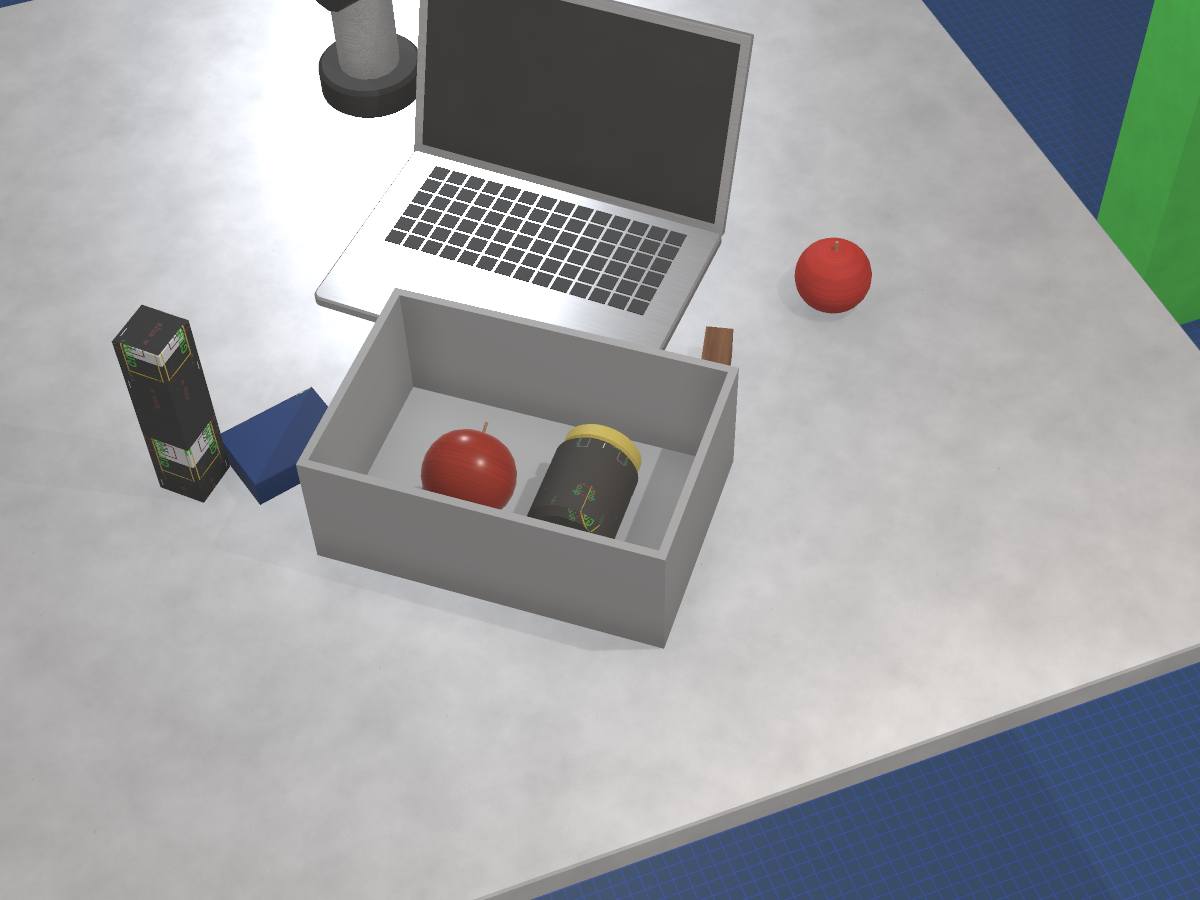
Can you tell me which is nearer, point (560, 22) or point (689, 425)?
point (689, 425)

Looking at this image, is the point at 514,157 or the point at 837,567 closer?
the point at 837,567

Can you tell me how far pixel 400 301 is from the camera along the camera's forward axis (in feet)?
5.04

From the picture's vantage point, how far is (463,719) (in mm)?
1409

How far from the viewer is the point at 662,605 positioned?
140.0cm

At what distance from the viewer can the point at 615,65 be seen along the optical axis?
1672 millimetres

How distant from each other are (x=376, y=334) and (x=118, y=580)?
0.959 feet

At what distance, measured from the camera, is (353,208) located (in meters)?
1.77

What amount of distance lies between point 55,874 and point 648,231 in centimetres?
78.6

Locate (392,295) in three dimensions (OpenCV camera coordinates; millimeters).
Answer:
(-174, -129, 1530)

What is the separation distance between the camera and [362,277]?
5.563ft

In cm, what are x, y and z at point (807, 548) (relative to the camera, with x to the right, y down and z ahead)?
(17.1, 8.1, 150.5)

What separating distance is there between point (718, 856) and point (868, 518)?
0.93 meters

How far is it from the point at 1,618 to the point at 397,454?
350 mm

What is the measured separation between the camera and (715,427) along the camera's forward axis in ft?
4.70

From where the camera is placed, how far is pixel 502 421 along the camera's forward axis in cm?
159.4

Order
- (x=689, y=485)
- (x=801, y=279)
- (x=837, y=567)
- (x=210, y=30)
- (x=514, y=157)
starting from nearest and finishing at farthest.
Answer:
(x=689, y=485), (x=837, y=567), (x=801, y=279), (x=514, y=157), (x=210, y=30)
